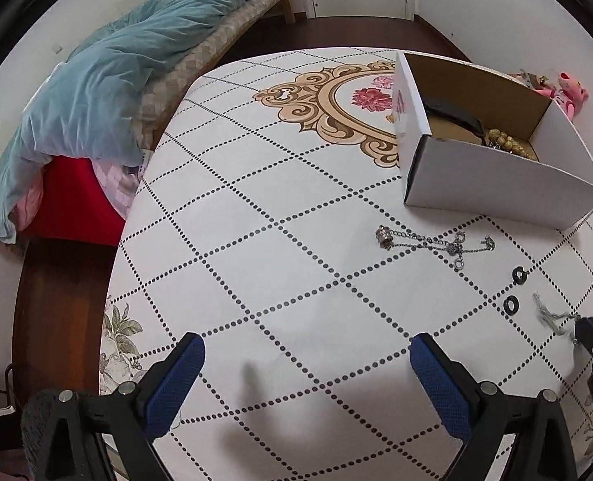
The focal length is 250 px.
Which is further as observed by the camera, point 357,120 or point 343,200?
point 357,120

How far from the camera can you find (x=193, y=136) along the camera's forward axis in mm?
255

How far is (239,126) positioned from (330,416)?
0.881ft

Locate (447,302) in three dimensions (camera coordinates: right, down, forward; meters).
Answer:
(0.098, 0.038, 0.139)

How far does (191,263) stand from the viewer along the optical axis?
0.183m

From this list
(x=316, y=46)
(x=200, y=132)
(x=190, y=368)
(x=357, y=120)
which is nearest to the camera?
(x=190, y=368)

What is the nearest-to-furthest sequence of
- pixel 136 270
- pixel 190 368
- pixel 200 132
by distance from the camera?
pixel 190 368 < pixel 136 270 < pixel 200 132

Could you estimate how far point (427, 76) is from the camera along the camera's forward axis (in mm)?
168

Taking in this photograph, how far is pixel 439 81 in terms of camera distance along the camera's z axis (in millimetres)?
168

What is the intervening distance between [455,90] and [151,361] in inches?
13.77

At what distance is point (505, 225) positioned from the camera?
5.93 inches

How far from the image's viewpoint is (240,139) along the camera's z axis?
23.4 centimetres

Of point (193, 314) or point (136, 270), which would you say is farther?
point (136, 270)

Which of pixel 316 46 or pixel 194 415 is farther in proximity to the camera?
pixel 316 46

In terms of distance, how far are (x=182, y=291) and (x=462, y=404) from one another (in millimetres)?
184

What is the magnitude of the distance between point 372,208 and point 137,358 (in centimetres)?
21.8

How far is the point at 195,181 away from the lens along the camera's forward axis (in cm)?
22.0

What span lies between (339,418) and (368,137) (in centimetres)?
22.0

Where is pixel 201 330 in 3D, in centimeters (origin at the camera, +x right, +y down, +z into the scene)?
(-6.7, 6.2, 15.9)

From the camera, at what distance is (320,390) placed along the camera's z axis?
13.1cm

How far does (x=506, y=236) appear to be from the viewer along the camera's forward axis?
147mm

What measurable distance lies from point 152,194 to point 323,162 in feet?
0.564

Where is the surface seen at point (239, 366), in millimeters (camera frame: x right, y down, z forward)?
(-37, 80, 145)
